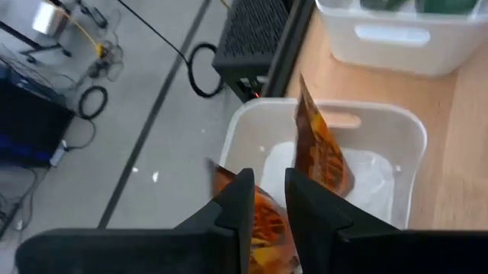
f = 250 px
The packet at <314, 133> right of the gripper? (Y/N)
Y

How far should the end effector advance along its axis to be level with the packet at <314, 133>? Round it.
about 4cm

